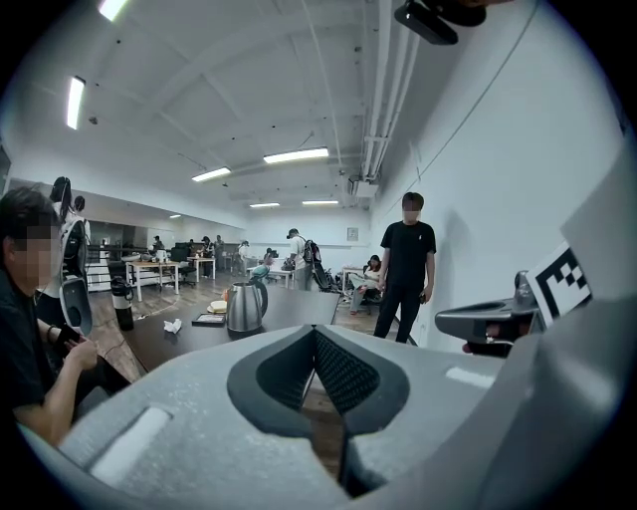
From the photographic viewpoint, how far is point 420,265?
43.99 inches

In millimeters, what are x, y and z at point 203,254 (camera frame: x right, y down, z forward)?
(-3670, -11, 4125)

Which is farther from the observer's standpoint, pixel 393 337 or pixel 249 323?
pixel 393 337

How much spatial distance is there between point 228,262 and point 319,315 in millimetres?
5606

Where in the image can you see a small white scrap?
(172,325)

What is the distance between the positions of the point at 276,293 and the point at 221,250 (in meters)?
5.179

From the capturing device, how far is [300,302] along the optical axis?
2.829 feet

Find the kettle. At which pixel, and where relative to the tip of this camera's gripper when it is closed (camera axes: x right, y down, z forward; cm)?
[245, 307], offset (-28.5, 14.6, 41.1)

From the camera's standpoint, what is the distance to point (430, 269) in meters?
1.101

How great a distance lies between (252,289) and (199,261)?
16.264ft

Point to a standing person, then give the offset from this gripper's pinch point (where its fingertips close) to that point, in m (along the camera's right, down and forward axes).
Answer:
[406, 260], offset (0.729, -0.006, 1.042)

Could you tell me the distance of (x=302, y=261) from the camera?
2.905 m

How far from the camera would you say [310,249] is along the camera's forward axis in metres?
2.917

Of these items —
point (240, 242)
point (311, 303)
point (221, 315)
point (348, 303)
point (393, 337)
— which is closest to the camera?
point (221, 315)

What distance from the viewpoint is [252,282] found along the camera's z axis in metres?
0.596

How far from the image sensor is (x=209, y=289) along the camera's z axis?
337.7 cm

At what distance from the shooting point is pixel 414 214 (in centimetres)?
112.4

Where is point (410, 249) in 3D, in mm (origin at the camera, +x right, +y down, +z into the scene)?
(762, -44, 1131)

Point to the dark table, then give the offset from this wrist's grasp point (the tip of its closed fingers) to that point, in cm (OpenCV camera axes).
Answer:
(190, 343), offset (-45.3, 25.4, 27.4)

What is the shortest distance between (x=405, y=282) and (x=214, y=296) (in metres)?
3.675

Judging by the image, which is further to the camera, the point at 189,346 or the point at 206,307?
the point at 206,307
